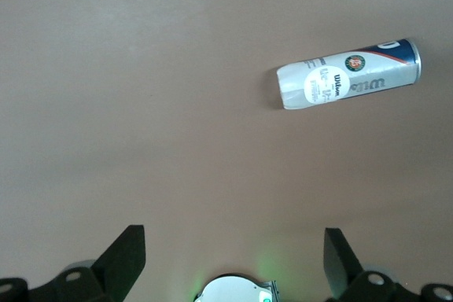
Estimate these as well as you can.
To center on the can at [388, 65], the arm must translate right.
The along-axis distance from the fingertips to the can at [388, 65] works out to 30.4 centimetres.
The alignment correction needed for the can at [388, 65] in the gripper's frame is 21.2 centimetres right and 13.3 centimetres up.
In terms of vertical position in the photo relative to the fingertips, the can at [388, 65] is further up.
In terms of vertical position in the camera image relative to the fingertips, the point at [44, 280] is further down.
